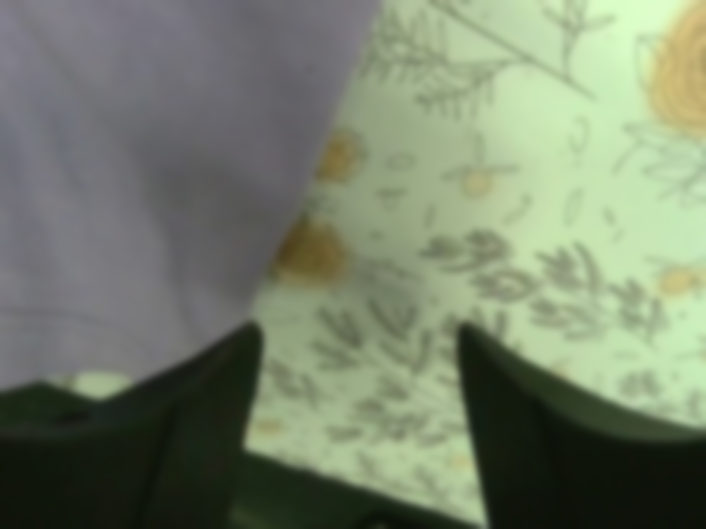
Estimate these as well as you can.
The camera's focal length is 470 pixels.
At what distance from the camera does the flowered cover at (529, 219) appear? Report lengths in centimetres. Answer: 15.8 centimetres
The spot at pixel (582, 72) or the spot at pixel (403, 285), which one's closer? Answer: the spot at pixel (582, 72)
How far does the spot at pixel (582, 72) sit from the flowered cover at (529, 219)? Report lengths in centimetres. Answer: 4.8 centimetres
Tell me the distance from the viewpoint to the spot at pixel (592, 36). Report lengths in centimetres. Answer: 12.7 centimetres
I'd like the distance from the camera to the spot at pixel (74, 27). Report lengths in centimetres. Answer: 12.9 centimetres
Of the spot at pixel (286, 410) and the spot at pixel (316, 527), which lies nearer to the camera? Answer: the spot at pixel (286, 410)
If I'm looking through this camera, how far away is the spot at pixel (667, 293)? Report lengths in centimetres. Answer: 17.3 centimetres
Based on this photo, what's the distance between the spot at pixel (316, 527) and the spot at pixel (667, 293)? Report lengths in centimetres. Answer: 21.9 centimetres
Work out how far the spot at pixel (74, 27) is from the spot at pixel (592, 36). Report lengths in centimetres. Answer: 14.2 centimetres
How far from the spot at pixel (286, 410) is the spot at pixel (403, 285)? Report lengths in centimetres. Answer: 8.5 centimetres
